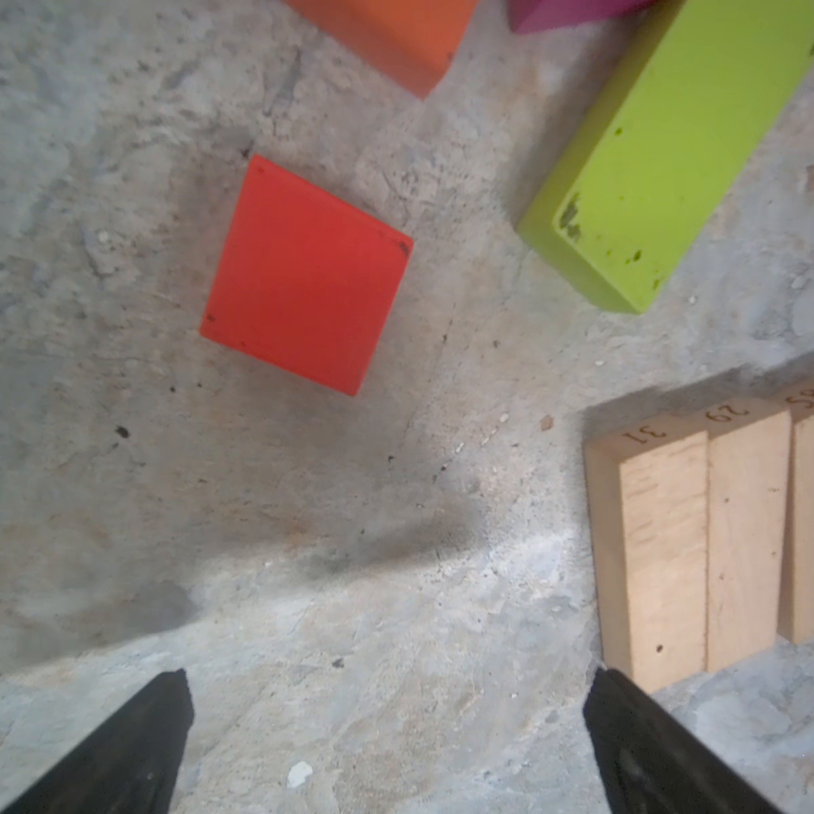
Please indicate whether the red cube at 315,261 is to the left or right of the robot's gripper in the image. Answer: left
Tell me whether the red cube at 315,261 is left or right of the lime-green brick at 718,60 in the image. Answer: left
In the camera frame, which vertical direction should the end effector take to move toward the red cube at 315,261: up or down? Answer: up
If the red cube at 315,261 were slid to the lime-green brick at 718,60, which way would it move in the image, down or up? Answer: up
